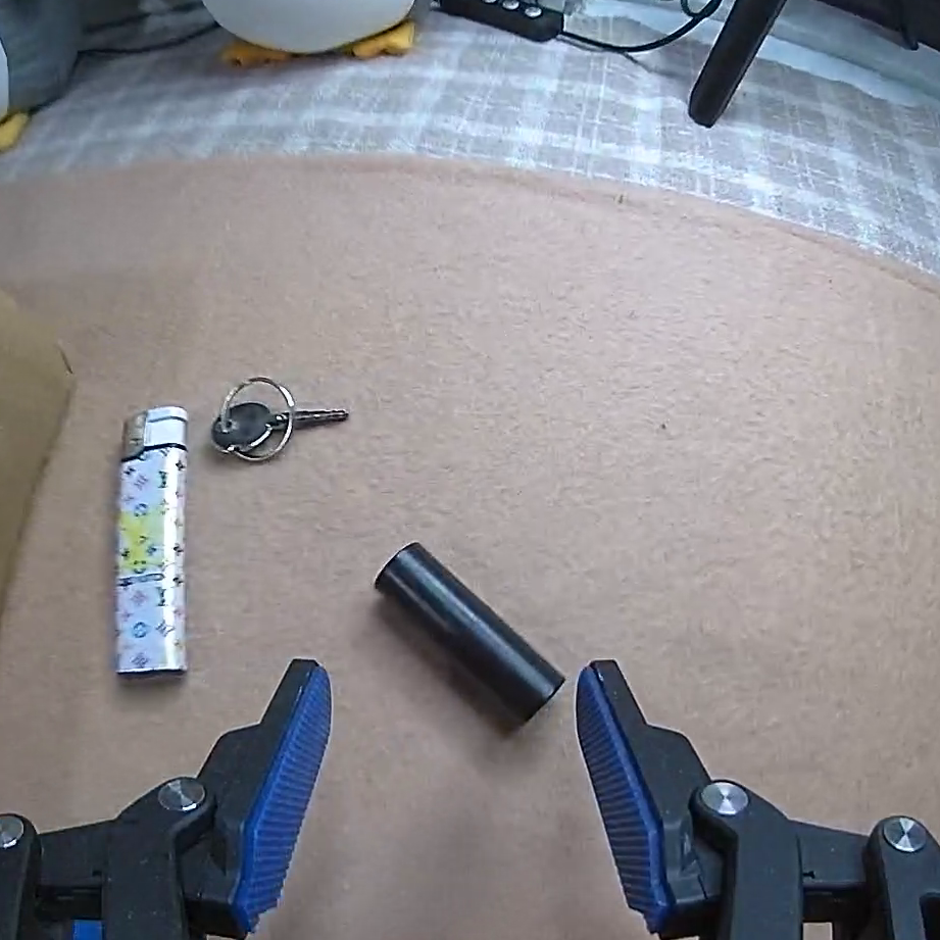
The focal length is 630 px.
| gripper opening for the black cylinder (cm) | 1.5 |
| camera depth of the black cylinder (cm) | 14.7 |
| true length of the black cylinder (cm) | 5.1 |
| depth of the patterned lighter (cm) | 16.6 |
